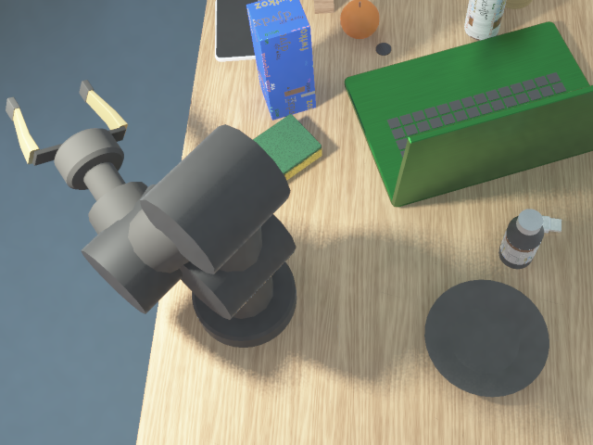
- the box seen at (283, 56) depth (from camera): 107 cm.
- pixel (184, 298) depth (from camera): 107 cm.
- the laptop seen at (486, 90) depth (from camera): 117 cm.
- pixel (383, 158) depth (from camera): 113 cm.
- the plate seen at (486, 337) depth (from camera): 101 cm.
